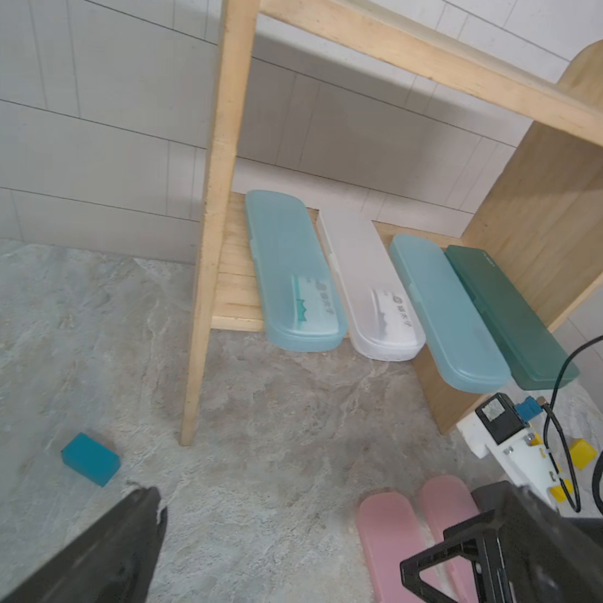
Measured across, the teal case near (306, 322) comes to 7.1 cm.
